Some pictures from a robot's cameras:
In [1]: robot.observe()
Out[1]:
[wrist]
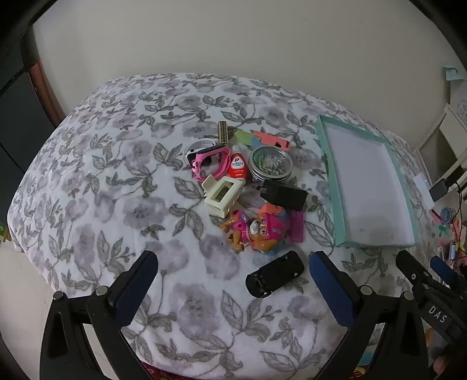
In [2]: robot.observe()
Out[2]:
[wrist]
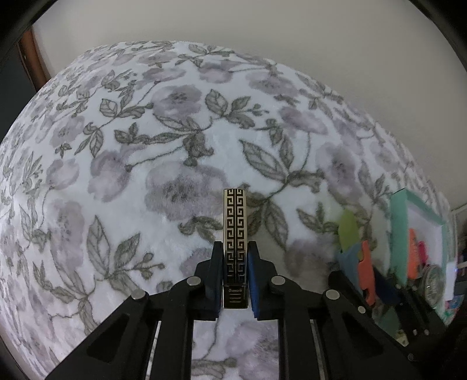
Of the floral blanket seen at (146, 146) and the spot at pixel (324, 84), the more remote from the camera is the spot at pixel (324, 84).
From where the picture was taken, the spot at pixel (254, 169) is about 16.4 centimeters away.
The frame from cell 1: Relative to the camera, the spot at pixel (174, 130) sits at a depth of 33.6 centimeters.
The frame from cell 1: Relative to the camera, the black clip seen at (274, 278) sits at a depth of 19.3 centimeters.
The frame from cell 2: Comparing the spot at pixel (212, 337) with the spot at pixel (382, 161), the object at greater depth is the spot at pixel (382, 161).
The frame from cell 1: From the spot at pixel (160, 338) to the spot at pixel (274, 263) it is 18.1 centimeters.
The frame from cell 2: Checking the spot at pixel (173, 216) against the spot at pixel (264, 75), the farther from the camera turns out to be the spot at pixel (264, 75).
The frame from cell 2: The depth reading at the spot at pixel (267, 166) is 16.7 centimeters.
